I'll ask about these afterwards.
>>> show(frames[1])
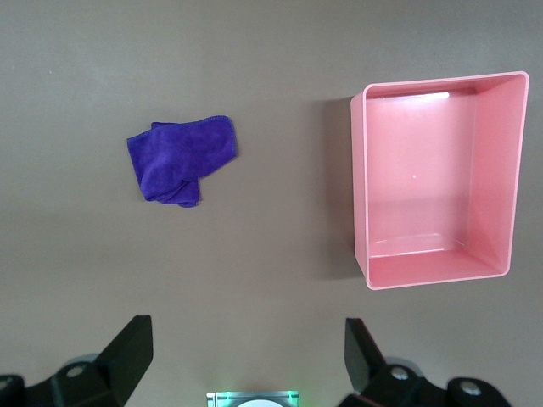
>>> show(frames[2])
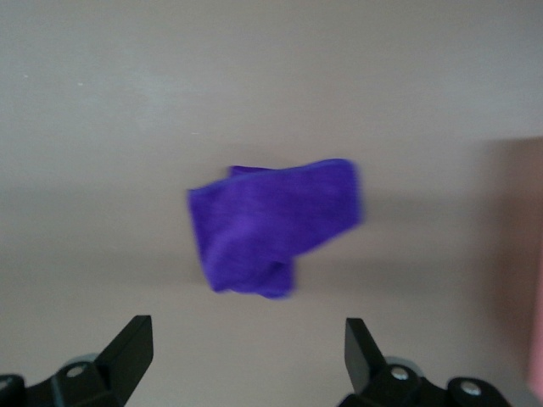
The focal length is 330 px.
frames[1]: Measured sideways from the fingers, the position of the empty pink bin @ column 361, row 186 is 0.155 metres to the right.
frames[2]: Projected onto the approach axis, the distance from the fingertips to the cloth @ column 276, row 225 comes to 0.168 metres.
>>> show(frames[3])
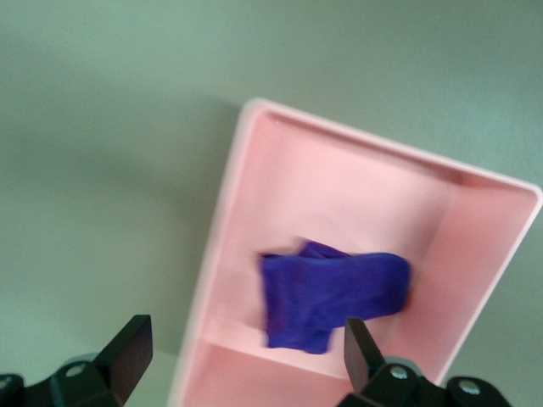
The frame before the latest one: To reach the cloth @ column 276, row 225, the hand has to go right.
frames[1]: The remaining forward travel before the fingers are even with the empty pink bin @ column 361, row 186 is 0.370 metres.
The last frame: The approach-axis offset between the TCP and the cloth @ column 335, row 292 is 0.208 metres.
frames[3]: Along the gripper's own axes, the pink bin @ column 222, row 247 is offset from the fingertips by 0.033 metres to the left, 0.007 metres up and 0.131 metres forward.
